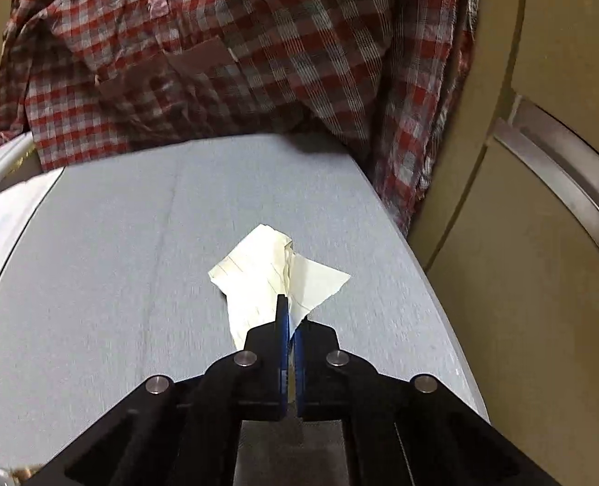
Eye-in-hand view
### Which would the camera see as farther away: the surface at (497, 244) or the surface at (401, 49)?
My answer is the surface at (401, 49).

### What distance is there between the surface at (378, 120) and the surface at (172, 269)?
About 255 millimeters, straight-line.

### Depth estimate for the surface at (402, 110), please.
That's 240 millimeters.

### Need the farther of the surface at (475, 315) and the surface at (323, 405) from the camera.
The surface at (475, 315) lies farther out.

